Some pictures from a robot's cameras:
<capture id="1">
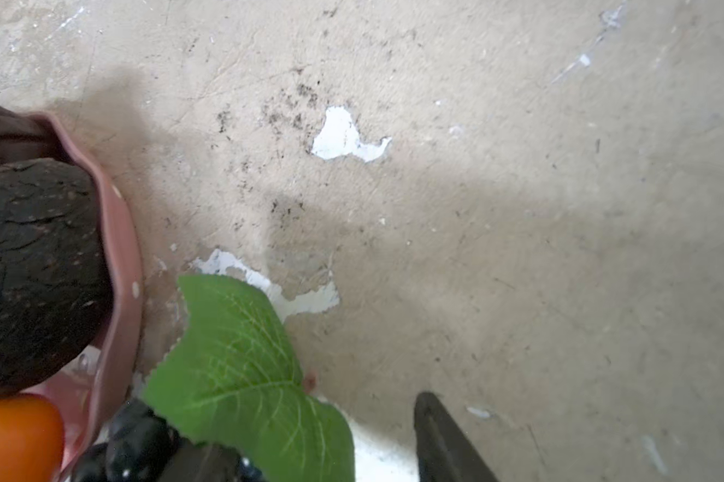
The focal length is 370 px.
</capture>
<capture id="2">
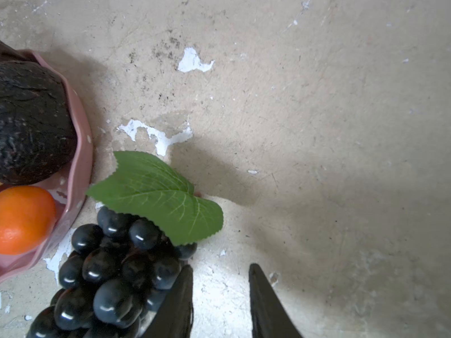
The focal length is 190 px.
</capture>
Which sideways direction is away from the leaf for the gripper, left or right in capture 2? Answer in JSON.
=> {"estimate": "right"}
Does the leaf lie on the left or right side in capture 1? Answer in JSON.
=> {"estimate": "left"}
